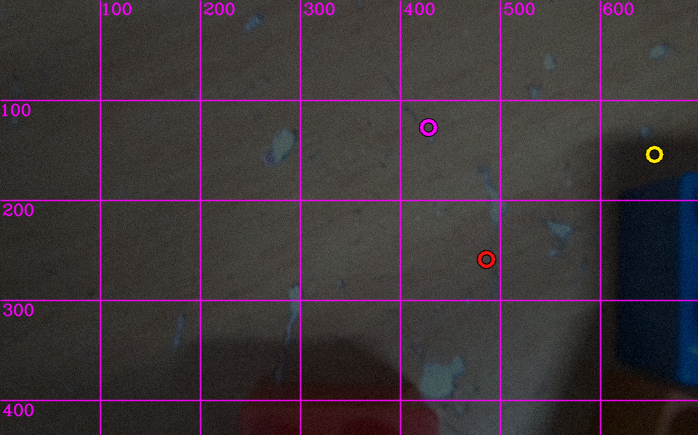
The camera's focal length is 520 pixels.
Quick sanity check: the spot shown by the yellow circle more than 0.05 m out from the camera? yes
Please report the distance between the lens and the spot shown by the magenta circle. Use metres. 0.11 m
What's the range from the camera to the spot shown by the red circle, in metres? 0.10 m
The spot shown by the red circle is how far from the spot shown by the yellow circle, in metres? 0.04 m
